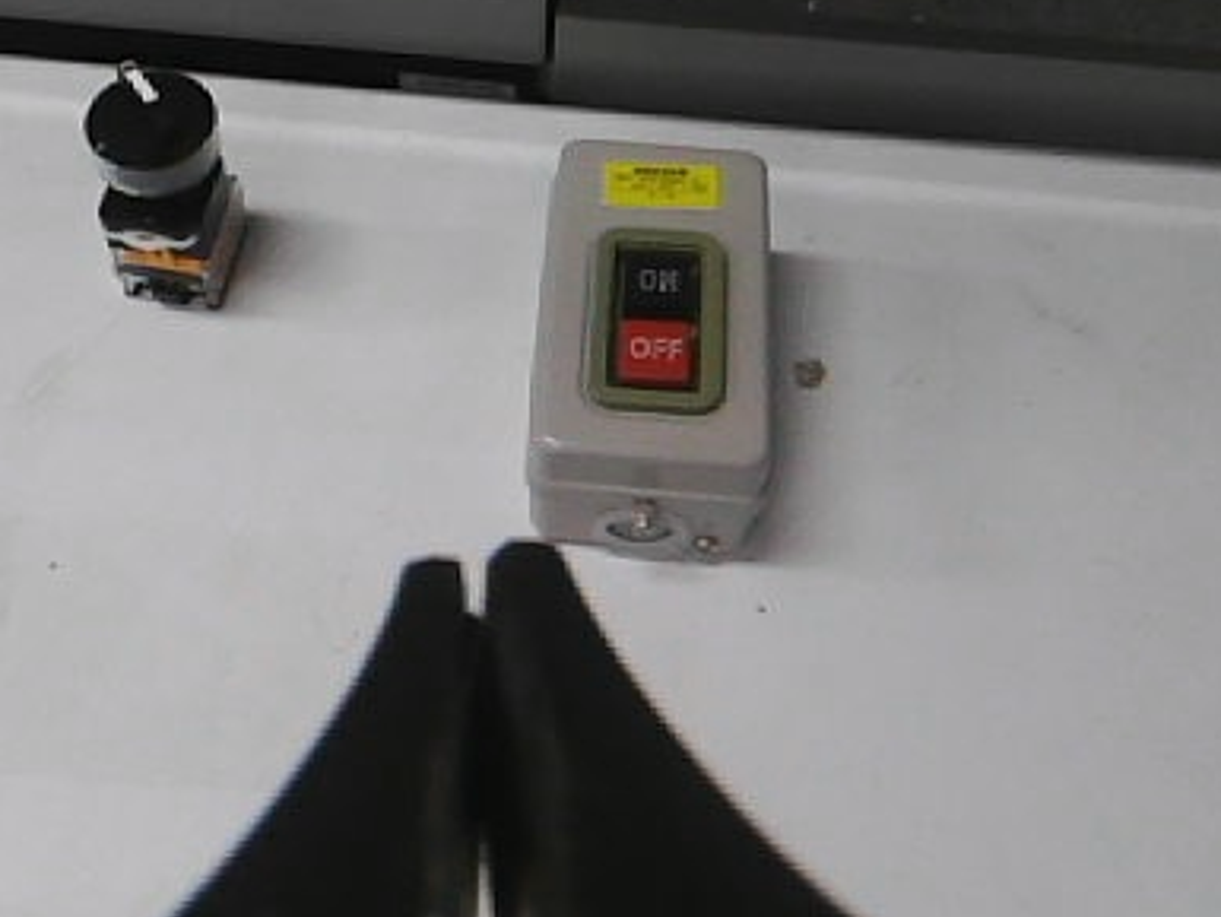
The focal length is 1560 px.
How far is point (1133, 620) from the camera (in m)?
0.394
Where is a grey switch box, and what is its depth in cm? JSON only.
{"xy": [651, 455], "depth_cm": 36.7}
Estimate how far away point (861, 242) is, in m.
0.469
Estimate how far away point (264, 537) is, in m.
0.409
